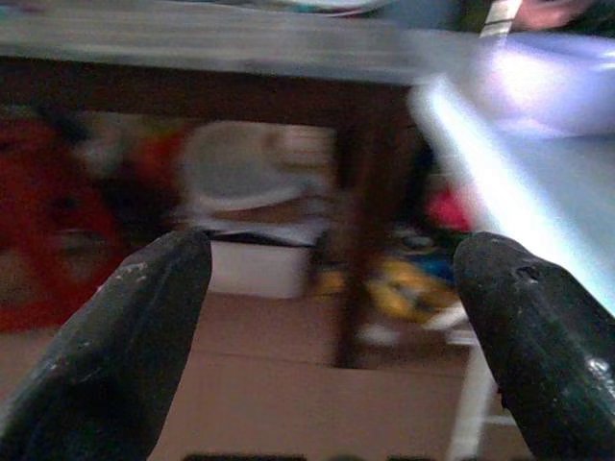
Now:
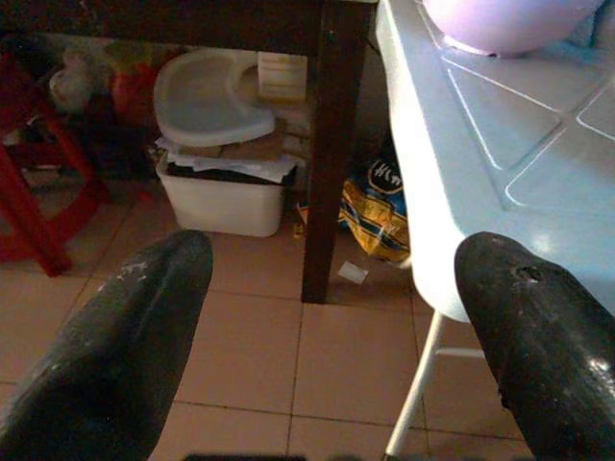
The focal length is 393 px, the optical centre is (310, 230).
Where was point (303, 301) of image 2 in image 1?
[331, 365]
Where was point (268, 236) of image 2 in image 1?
[292, 297]
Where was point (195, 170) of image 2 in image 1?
[225, 234]
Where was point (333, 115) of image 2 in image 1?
[377, 185]
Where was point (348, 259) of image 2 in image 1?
[374, 320]
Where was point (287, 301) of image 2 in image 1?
[313, 365]
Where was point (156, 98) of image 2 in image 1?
[184, 165]
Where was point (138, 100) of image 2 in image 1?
[166, 166]
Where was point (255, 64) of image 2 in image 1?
[276, 132]
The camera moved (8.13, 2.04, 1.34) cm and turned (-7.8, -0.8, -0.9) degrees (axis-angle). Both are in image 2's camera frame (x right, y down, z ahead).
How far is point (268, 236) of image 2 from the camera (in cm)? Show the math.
Match in image 1: (292, 297)
Lens distortion: small
With the camera's turn undone = (292, 297) rotated by (7.8, 0.8, 0.9) degrees = (297, 243)
Parallax in x = 297 - 268 = 29 px
Pixels from centre = 297 - 310 = -13 px
Depth = (focal length × move right - pixels from centre × move ahead) / parallax = (393 × 8.13 - (-13) × 1.34) / 29 = (3195.09 - (-17.42)) / 29 = 3212.51 / 29 = 110.8 cm
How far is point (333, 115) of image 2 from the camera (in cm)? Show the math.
Match in image 1: (377, 185)
Lens distortion: small
With the camera's turn undone = (377, 185) rotated by (7.8, 0.8, 0.9) degrees = (386, 131)
Parallax in x = 386 - 333 = 53 px
Pixels from centre = 386 - 310 = 76 px
Depth = (focal length × move right - pixels from centre × move ahead) / parallax = (393 × 8.13 - 76 × 1.34) / 53 = (3195.09 - 101.84) / 53 = 3093.25 / 53 = 58.4 cm
